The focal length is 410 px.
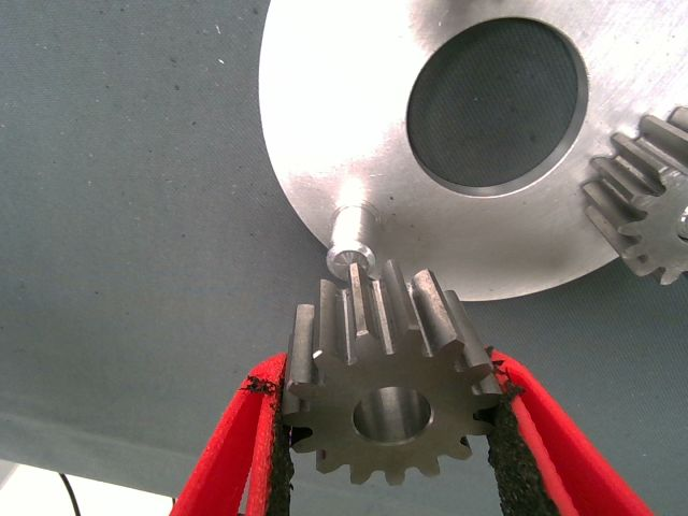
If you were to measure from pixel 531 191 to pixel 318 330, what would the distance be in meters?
0.088

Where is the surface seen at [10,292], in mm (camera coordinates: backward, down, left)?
(-179, 18, 149)

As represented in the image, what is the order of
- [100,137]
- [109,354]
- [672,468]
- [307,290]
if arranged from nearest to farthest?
1. [100,137]
2. [307,290]
3. [109,354]
4. [672,468]

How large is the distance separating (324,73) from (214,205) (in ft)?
0.208

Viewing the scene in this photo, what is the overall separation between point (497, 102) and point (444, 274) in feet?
0.195

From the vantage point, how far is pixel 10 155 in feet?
0.467

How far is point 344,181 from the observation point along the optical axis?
0.131m

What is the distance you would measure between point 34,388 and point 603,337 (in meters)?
0.279

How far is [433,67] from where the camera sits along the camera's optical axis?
0.383 ft

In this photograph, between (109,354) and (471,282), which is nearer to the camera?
(471,282)

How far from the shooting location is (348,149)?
0.412 ft

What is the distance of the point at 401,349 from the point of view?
2.84 inches

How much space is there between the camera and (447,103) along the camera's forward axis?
12.3 centimetres

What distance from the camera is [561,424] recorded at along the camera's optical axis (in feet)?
0.219

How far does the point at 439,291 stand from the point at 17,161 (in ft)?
0.501

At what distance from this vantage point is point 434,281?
88mm

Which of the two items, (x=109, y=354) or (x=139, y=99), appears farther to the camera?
(x=109, y=354)

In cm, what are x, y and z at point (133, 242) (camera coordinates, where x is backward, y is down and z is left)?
(-16.0, -0.4, 8.4)

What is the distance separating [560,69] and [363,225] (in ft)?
0.233

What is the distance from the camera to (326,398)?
0.076 meters

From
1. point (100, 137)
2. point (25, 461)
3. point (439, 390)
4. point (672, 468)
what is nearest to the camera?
point (439, 390)

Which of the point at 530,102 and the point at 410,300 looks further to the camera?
the point at 530,102

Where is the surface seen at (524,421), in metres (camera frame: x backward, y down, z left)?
(-0.071, 0.029, -0.030)
